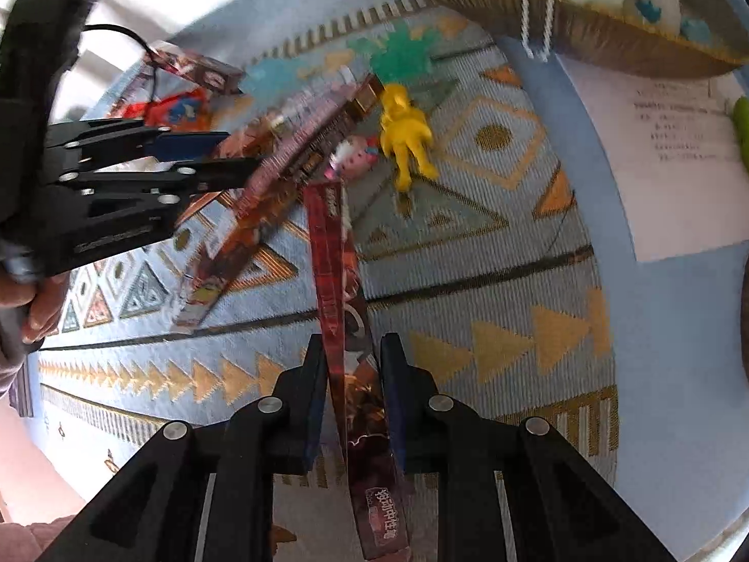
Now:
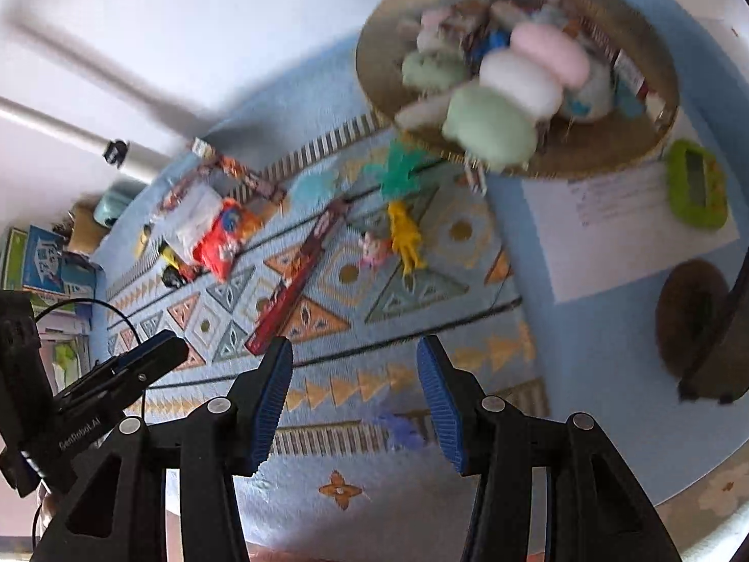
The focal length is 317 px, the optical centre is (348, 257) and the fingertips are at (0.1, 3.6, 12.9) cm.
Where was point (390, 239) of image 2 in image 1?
[379, 130]
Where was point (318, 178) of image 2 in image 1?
[286, 71]
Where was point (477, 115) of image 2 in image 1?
out of view
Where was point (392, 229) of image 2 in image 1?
[384, 117]
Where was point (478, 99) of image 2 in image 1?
out of view
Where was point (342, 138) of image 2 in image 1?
[328, 32]
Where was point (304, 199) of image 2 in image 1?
[264, 94]
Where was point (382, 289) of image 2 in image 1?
[359, 213]
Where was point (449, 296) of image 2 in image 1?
[473, 231]
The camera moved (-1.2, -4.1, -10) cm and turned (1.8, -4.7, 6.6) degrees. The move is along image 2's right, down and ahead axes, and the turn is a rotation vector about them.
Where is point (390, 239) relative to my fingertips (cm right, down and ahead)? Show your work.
Match in image 1: (379, 130)
Lens distortion: small
With the camera's turn undone = (379, 130) rotated by (-1.8, 4.7, -6.6) degrees = (391, 136)
Parallax in y = 136 - 239 = -103 px
Pixels from centre = 136 - 257 = -121 px
Depth = (focal length * move down - pixels from centre * move ahead) / parallax = (317 * (-4.1) - (-121) * (-10)) / (-103) = (-1299.7 - 1210) / (-103) = -2509.7 / (-103) = 24.4 cm
Right of the camera = (x - centre x) * depth / focal length = (390 - 348) * 24.4 / 317 = 3.2 cm
Down from the camera = (y - centre y) * depth / focal length = (239 - 257) * 24.4 / 317 = -1.4 cm
From the fingertips = (right, down, depth) - fingertips = (3.2, -1.4, 24.4) - (0.1, 3.6, 12.9) = (3.1, -5.0, 11.5) cm
Between the fingers? no
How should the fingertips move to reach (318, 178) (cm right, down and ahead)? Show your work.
Match in image 1: (286, 71)
Lens distortion: too large to triangulate
Depth ≈ 30.1 cm
Right of the camera ≈ -2.9 cm
Down from the camera ≈ -7.7 cm
From the fingertips = (right, down, depth) - fingertips = (-2.9, -7.7, 30.1) - (0.1, 3.6, 12.9) = (-3.0, -11.3, 17.2) cm
Between the fingers? no
